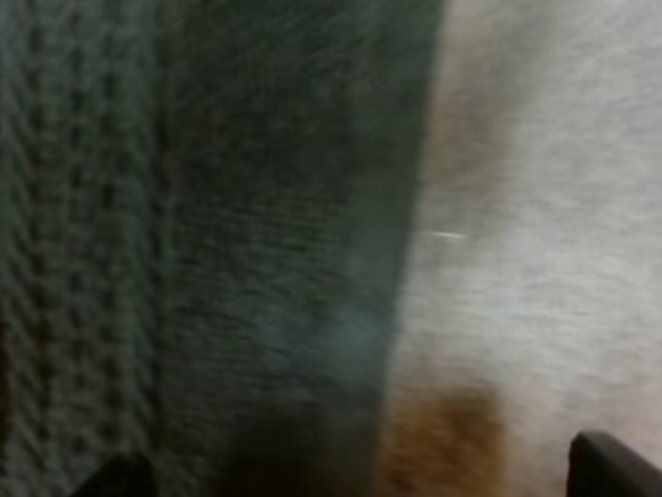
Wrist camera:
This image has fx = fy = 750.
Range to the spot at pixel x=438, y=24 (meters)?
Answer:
around 0.130 meters
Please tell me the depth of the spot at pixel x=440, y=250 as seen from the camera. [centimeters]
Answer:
around 13.3 centimeters
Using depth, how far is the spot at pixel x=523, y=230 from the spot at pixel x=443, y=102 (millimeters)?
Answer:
around 27 millimeters
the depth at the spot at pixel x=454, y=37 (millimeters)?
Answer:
around 131 millimeters
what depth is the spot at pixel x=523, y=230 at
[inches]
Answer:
around 5.3 inches
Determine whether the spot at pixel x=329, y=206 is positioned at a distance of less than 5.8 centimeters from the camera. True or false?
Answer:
false
